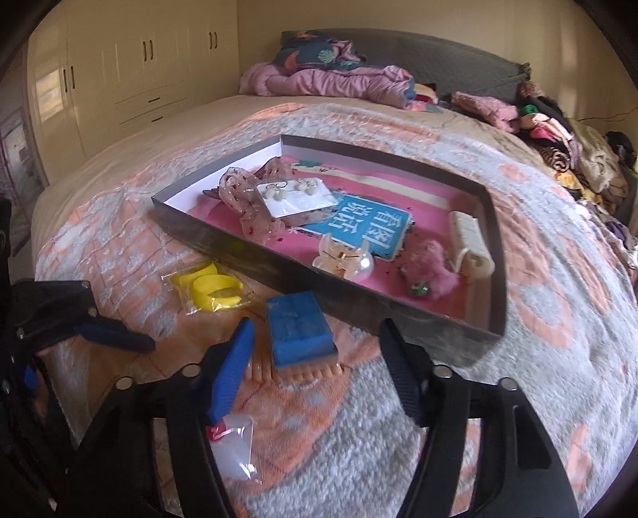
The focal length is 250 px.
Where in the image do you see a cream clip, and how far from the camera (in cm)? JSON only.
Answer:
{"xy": [471, 247], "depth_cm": 14.4}

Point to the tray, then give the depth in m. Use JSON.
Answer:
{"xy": [279, 275], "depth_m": 0.153}

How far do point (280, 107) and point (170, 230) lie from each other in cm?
64.2

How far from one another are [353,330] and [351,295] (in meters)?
0.03

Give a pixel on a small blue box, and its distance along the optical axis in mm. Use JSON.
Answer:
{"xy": [299, 329], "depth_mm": 117}

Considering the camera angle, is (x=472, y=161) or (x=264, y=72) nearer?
(x=472, y=161)

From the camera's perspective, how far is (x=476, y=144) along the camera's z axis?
51.6cm

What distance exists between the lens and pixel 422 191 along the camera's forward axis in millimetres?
279

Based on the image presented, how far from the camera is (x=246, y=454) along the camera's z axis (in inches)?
3.73

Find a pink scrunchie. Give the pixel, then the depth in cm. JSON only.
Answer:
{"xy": [255, 199], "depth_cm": 19.9}

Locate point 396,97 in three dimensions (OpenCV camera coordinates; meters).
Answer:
(0.373, -0.772, 0.914)

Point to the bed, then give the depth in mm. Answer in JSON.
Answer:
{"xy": [379, 425], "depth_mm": 109}

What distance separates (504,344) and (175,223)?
28.3 centimetres

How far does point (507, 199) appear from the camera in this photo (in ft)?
0.97

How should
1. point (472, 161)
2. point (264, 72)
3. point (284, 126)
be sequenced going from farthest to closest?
1. point (264, 72)
2. point (284, 126)
3. point (472, 161)

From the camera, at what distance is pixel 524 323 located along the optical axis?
139 mm

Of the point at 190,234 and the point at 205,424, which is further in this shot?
the point at 190,234

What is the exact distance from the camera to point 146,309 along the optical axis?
0.15m

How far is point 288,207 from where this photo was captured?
0.20 m

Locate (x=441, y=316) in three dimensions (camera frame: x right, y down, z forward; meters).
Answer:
(0.061, 0.027, 0.108)

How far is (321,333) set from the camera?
0.371 feet

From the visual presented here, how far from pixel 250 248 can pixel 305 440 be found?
0.389 feet
